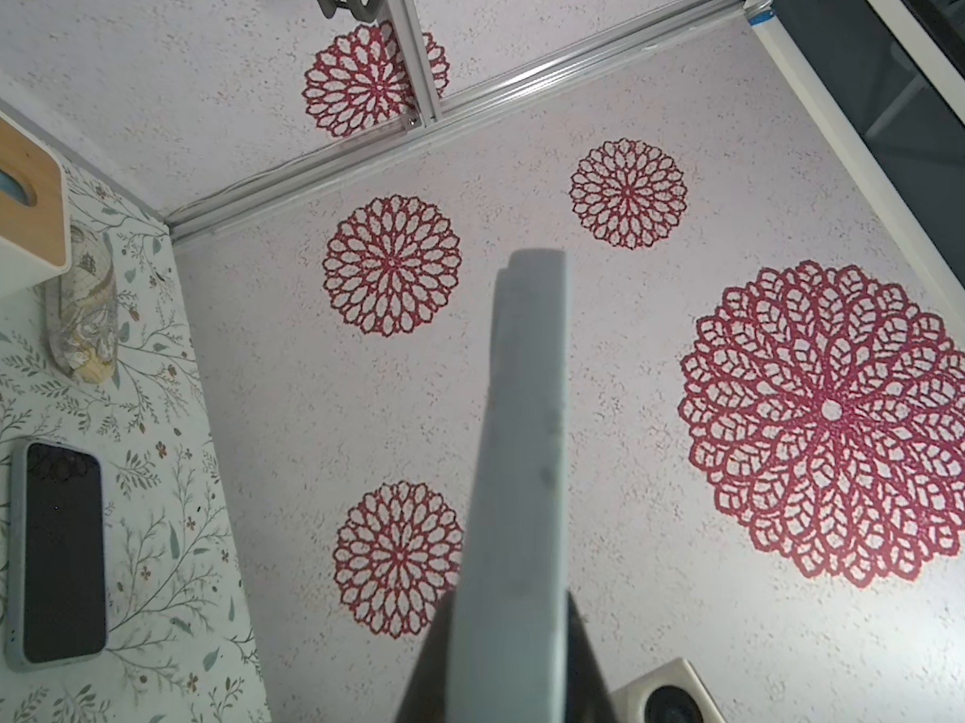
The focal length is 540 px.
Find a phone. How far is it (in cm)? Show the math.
Position in the image: (58, 499)
Edge pixels: (9, 554), (104, 554)
Apparent span = 104 - 9 = 95 px
Physical span ~ 7.2 cm
Distance = focal length * physical span / apparent span = 540 * 7.2 / 95 = 40.9 cm
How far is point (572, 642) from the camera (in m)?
0.08
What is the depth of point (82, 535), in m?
0.43
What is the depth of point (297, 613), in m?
0.68
